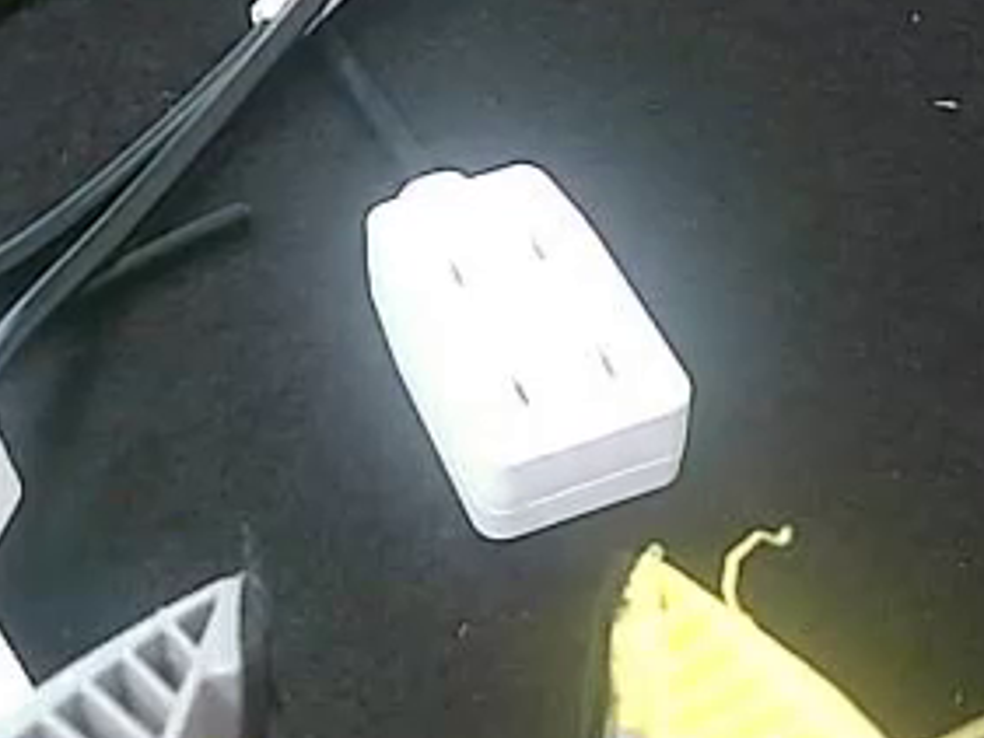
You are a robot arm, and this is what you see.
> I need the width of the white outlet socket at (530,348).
about 3.3 centimeters
